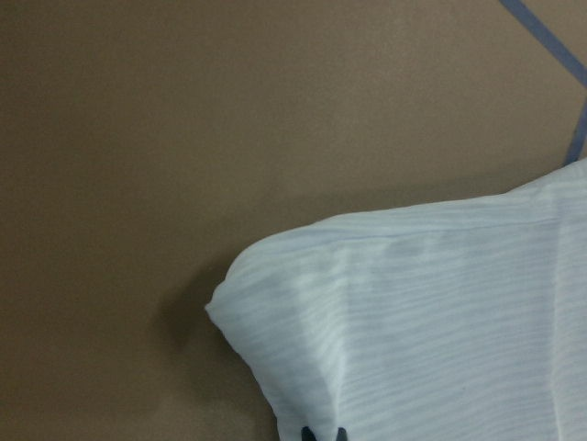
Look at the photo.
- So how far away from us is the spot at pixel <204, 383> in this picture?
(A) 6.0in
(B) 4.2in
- (A) 6.0in
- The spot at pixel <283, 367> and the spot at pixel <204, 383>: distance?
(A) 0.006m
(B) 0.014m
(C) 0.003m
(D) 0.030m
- (D) 0.030m
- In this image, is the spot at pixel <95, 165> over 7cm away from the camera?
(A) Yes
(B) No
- (A) Yes
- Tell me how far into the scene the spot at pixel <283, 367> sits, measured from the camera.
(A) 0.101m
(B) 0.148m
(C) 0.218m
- (B) 0.148m
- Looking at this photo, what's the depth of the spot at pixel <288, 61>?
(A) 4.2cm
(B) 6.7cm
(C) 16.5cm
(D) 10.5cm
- (C) 16.5cm
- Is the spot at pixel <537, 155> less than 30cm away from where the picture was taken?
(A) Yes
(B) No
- (A) Yes
